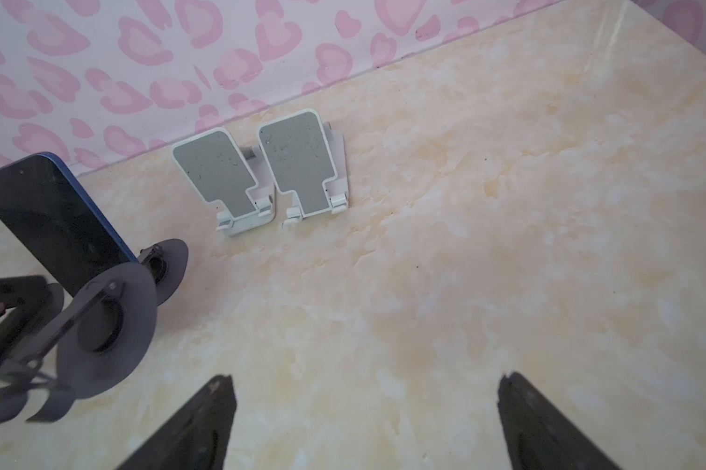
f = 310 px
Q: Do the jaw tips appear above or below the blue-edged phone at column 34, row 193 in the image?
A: below
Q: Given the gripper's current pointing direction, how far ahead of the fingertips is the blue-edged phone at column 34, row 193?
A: 17.9 centimetres
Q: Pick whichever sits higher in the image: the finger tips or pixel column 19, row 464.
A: the finger tips
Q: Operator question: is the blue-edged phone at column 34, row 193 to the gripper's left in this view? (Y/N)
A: Y
